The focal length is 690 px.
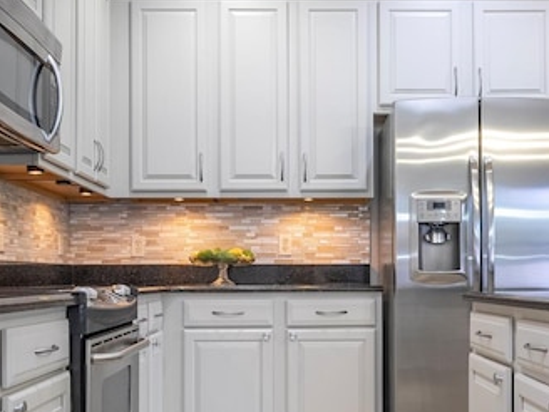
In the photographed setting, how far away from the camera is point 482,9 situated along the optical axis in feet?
12.5

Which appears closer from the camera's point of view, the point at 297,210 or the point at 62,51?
the point at 62,51

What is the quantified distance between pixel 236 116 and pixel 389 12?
1.00m

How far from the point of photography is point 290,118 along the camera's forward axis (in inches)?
149

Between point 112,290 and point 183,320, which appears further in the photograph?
point 183,320

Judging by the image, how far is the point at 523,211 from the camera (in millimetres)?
3330

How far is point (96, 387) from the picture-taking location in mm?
2046

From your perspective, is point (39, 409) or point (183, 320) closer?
point (39, 409)

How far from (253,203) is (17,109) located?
6.35 ft

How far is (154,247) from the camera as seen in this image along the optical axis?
4066 millimetres

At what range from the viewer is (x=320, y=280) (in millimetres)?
4004

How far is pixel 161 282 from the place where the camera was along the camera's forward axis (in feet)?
13.2

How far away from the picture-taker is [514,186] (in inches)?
132

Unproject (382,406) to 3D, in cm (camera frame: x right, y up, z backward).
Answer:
(55, -102, -344)

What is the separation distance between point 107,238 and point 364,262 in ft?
4.98

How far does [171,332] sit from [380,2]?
2090 millimetres

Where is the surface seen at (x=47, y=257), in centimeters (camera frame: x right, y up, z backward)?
(-121, -28, -368)

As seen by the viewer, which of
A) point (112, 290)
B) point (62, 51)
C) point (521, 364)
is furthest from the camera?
point (62, 51)

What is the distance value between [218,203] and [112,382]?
192cm

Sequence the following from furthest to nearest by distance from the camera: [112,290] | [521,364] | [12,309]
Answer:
[112,290] > [521,364] > [12,309]

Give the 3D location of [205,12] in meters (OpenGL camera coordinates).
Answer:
(-0.38, 1.04, -3.84)

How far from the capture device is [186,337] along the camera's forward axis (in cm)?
343

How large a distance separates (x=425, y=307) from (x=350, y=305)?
38cm
